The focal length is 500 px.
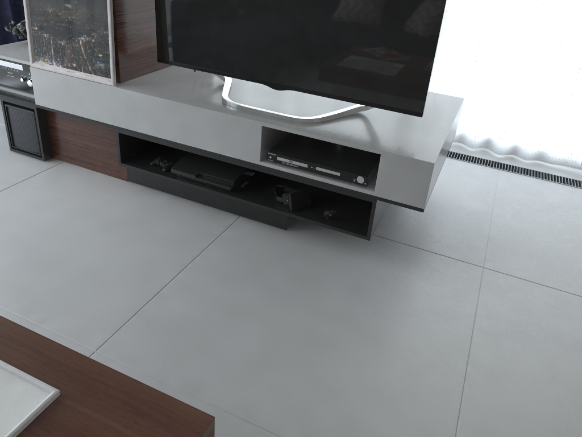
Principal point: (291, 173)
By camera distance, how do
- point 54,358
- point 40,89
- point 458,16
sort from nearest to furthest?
point 54,358 < point 40,89 < point 458,16

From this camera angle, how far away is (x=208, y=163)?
2309mm

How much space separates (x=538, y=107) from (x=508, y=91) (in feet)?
0.63

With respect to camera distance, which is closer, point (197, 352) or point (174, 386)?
point (174, 386)

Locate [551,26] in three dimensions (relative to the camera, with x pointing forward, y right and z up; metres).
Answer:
(2.81, 1.46, 0.82)

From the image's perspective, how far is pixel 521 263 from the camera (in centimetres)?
213

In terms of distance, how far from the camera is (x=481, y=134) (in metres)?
3.16

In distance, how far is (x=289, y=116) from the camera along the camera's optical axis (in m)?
2.02

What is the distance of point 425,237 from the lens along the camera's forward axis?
7.40 feet

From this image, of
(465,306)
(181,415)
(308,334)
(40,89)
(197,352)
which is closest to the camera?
(181,415)

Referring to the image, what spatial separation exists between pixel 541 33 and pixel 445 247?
145 cm

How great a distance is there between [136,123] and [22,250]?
70 centimetres

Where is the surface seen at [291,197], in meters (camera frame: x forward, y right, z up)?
(2.10, 0.00, -0.10)

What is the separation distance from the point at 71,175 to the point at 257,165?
1060mm

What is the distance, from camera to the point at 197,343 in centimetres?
160

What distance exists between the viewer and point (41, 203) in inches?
89.1

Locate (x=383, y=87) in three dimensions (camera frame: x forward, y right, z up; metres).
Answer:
(1.94, 0.36, 0.33)

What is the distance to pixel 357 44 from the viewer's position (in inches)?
75.3

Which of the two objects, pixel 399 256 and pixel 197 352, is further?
pixel 399 256

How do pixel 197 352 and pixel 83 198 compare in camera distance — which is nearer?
pixel 197 352

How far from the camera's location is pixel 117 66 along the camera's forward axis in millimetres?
2244

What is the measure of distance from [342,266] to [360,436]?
0.74 meters

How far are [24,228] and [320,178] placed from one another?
4.08 ft
